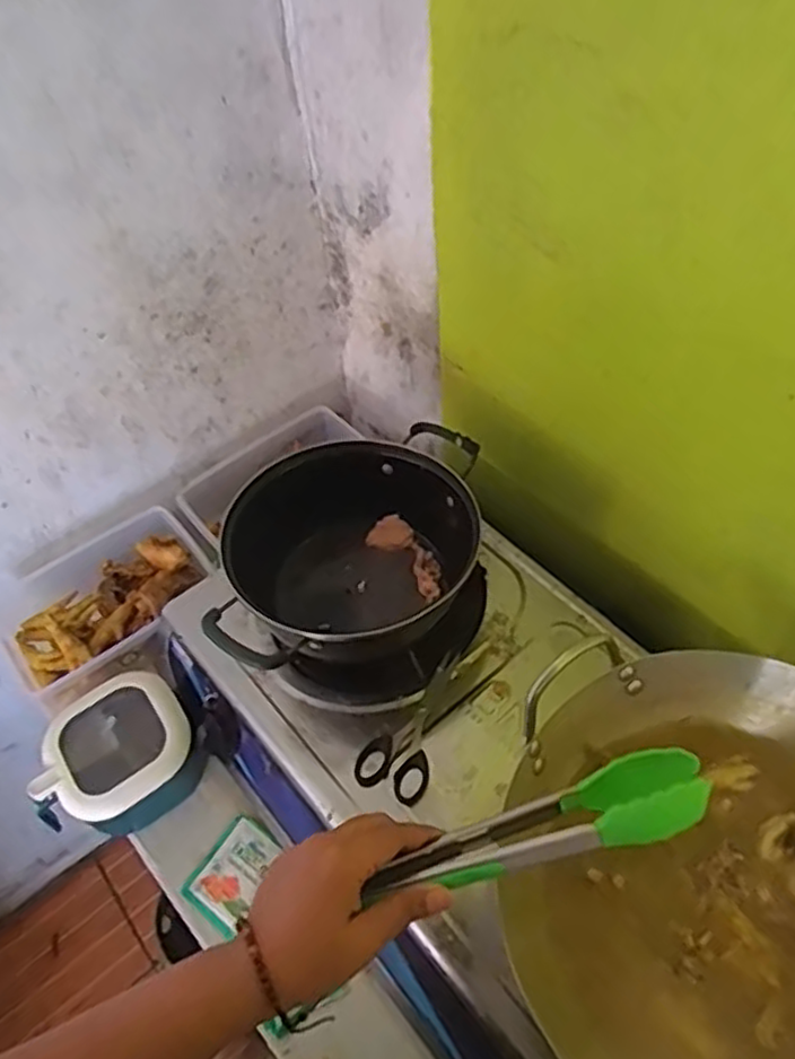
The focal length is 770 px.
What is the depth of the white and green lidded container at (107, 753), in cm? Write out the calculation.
Edges: (36, 808), (190, 719)
Physical size parallel to the image plane: about 17.5 cm
Apparent size = sqrt((190 - 36)^2 + (808 - 719)^2) = 178 px
Depth = focal length * physical size / apparent size = 770 * 17.5 / 178 = 75.7 cm
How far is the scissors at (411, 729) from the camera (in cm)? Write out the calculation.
Edges: (457, 651), (395, 796)
Physical size parallel to the image plane: about 14.6 cm
Apparent size = sqrt((457 - 395)^2 + (796 - 651)^2) = 158 px
Depth = focal length * physical size / apparent size = 770 * 14.6 / 158 = 71.2 cm
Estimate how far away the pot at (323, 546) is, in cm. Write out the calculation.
Edges: (219, 543), (480, 543)
Physical size parallel to the image plane: about 25.3 cm
Apparent size = 480 - 219 = 261 px
Depth = focal length * physical size / apparent size = 770 * 25.3 / 261 = 74.6 cm
